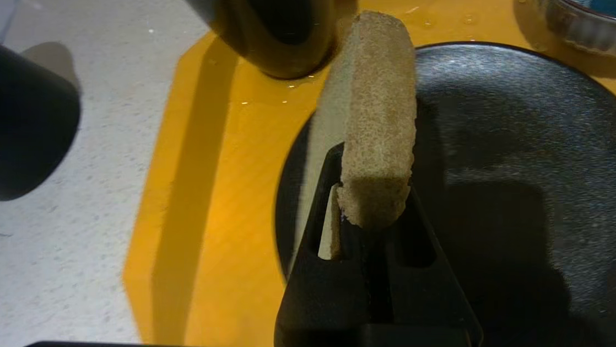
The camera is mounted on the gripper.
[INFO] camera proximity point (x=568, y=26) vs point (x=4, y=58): point (x=568, y=26)
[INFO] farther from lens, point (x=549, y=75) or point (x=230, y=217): point (x=230, y=217)
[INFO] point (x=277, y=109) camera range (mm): 258
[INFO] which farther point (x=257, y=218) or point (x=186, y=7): point (x=186, y=7)
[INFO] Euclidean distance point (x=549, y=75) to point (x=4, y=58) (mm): 388
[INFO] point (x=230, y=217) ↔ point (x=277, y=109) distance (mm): 83
